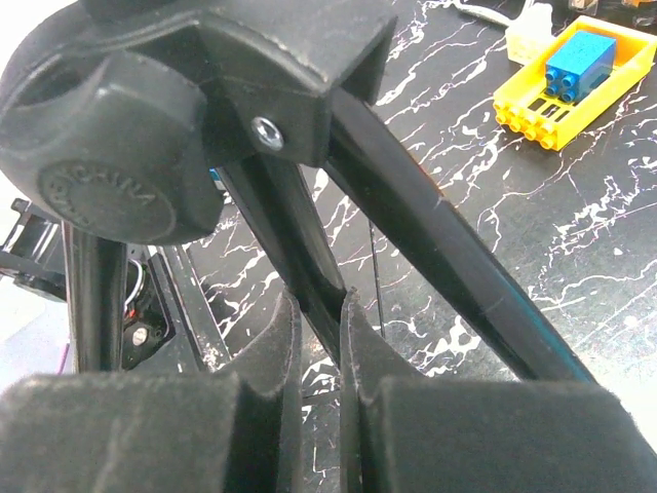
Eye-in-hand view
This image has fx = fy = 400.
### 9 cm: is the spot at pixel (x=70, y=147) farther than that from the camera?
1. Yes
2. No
2. No

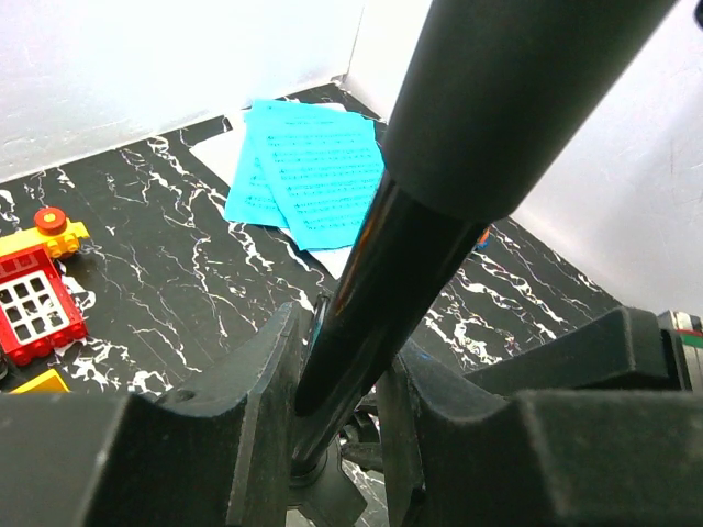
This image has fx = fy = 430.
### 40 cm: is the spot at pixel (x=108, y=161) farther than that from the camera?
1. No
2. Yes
2. Yes

